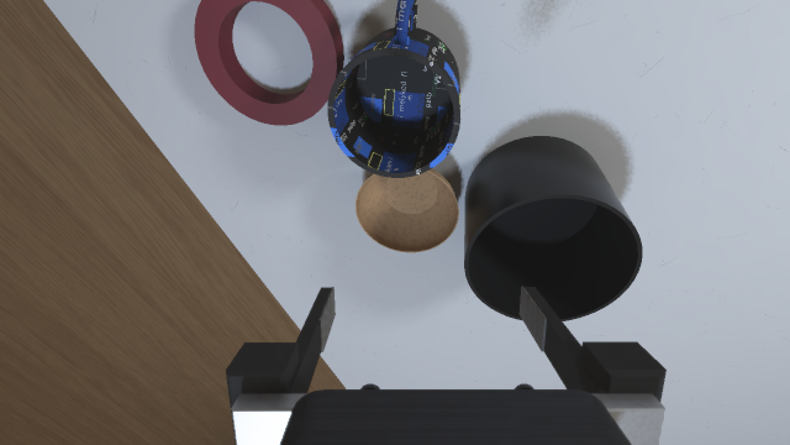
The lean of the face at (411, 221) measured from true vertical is 42°.
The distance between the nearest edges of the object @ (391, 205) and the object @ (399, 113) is 9 mm.
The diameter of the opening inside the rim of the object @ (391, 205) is 91 mm.
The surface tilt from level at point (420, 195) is 0°.
